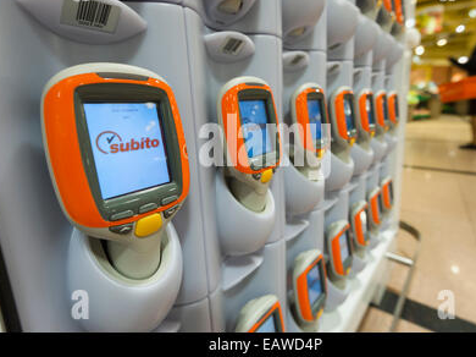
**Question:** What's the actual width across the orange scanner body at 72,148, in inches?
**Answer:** 3.3 in

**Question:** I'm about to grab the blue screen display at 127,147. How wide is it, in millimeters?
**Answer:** 49 mm

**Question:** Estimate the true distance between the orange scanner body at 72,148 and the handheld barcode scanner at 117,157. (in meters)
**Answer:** 0.029 m

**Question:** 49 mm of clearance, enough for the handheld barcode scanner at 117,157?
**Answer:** no

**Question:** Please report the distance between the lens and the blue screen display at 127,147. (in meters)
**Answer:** 0.228 m

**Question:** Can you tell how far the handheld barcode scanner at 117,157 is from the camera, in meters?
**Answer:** 0.224 m

